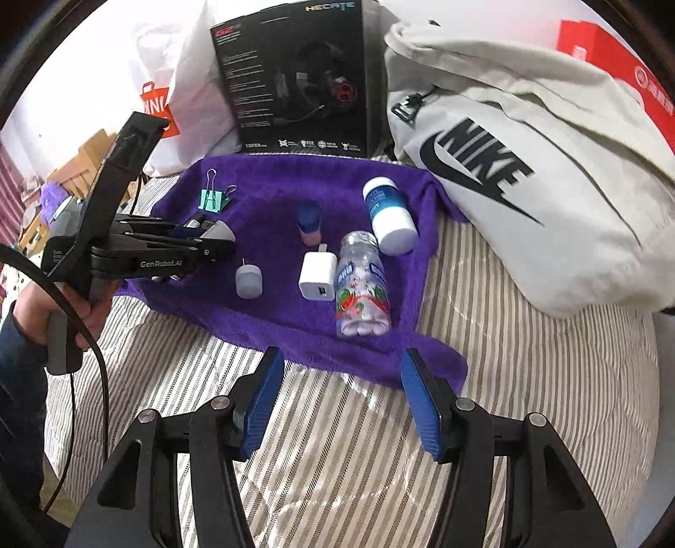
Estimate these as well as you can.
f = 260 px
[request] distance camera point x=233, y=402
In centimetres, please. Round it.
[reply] The depth is 7 cm.
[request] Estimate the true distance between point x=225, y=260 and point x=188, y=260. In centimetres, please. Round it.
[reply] My estimate is 8 cm.
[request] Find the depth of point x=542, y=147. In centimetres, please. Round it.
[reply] 13 cm or so.
